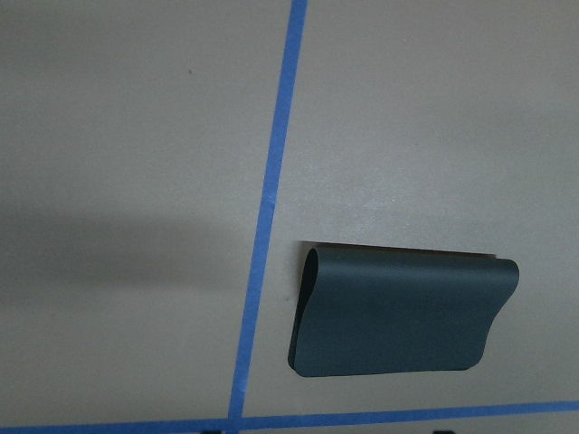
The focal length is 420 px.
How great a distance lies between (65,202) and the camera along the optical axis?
0.23m

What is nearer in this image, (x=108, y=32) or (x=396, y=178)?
(x=108, y=32)

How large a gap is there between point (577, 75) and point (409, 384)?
0.29m

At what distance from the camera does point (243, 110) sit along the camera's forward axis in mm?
255

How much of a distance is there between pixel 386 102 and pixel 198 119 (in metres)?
0.13

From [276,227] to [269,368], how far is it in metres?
0.10

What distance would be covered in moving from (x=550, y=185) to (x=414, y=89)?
16.0 cm

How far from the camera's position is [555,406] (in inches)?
15.98

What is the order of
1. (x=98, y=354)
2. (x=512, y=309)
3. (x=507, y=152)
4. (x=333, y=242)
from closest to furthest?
(x=98, y=354)
(x=333, y=242)
(x=507, y=152)
(x=512, y=309)

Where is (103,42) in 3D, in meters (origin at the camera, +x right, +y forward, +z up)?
(-0.100, 0.224, 0.093)

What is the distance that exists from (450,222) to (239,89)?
191mm

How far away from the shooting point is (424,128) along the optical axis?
0.30 metres

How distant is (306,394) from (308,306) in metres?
0.07

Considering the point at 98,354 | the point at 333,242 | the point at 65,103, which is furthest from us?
the point at 333,242

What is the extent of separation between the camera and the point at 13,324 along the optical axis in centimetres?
23.0

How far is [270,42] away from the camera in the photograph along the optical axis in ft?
0.84

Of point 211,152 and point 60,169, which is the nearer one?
point 60,169

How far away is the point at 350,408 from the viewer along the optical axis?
0.32m

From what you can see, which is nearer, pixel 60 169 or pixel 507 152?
pixel 60 169

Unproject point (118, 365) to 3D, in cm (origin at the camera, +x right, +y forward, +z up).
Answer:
(-10.5, 25.5, -9.2)

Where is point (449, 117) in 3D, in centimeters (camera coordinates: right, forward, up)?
(11.8, 30.9, 7.2)

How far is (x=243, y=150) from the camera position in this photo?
0.852 feet

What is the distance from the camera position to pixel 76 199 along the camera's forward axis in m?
0.23
